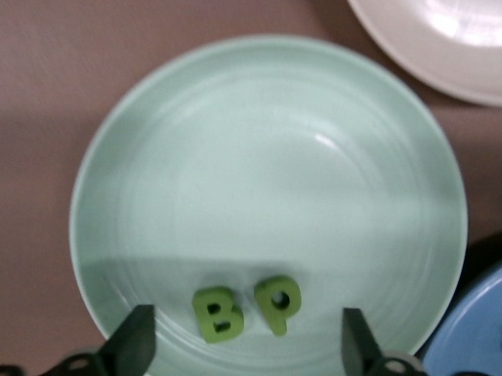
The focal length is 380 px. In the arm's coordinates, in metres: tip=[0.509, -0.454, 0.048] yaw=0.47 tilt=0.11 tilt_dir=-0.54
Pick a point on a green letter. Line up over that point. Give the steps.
Green letter: pixel (221, 317)
Going straight down, the gripper lands at: (249, 282)
Offset right in the picture: about -0.016 m
Offset up in the picture: about -0.016 m
Picture right, in the arm's axes = (cos(yaw), sin(yaw)) = (cos(0.47), sin(0.47)) = (0.892, 0.453)
Picture up, in the arm's axes = (-sin(yaw), cos(yaw)) = (-0.453, 0.892)
Move = offset right * picture right + offset up * picture up = -0.016 * (0.892, 0.453) + (-0.016) * (-0.453, 0.892) = (-0.007, -0.022) m
Target = tip + move = (0.509, -0.454) + (-0.007, -0.022) = (0.502, -0.476) m
Length of the move = sqrt((-0.007)^2 + (-0.022)^2) = 0.023 m
Lined up before moving (within 0.02 m)? 0.023 >= 0.02, so no
